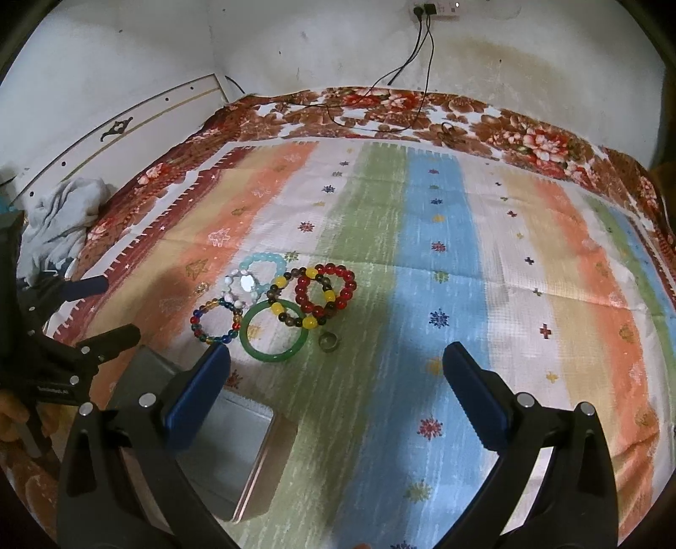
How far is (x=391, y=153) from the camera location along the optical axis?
21.20 inches

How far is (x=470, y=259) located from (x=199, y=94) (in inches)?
47.26

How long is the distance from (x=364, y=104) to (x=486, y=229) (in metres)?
0.690

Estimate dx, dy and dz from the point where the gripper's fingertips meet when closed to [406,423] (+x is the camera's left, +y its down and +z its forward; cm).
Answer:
(-5.7, 9.2, 6.1)

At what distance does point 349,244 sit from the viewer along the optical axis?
34.5 cm

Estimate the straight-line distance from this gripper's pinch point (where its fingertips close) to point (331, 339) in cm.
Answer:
12.9

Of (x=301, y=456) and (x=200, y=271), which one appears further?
(x=200, y=271)

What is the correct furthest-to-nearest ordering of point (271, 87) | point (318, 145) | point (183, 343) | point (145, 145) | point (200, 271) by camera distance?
point (271, 87) → point (145, 145) → point (318, 145) → point (200, 271) → point (183, 343)

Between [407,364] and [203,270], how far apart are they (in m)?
0.286

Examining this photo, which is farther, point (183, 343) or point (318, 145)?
point (318, 145)

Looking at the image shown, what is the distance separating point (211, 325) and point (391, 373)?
0.662ft

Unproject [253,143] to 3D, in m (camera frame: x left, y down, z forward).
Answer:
(0.246, -0.378, 0.660)

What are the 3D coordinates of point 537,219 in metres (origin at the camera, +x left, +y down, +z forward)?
(-0.367, -0.098, 0.366)

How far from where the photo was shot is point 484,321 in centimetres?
25.0

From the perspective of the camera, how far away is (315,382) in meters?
0.225

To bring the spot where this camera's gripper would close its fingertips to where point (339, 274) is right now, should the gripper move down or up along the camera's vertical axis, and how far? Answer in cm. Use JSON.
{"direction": "up", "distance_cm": 3.5}

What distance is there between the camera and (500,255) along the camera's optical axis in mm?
313

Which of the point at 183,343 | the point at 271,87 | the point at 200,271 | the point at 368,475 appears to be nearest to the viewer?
the point at 368,475

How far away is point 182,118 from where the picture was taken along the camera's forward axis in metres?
0.769

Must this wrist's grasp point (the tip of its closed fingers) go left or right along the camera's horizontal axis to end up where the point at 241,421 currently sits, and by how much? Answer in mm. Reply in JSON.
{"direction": "left", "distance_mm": 63}

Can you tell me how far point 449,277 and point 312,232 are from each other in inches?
7.76

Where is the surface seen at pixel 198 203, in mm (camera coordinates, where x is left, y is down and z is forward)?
(283, -141, 459)

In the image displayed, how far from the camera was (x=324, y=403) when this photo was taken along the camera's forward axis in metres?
0.211

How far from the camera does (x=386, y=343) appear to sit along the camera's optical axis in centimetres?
24.7

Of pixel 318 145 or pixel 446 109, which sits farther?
pixel 446 109

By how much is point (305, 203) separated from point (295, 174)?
11.6cm

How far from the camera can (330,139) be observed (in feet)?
2.014
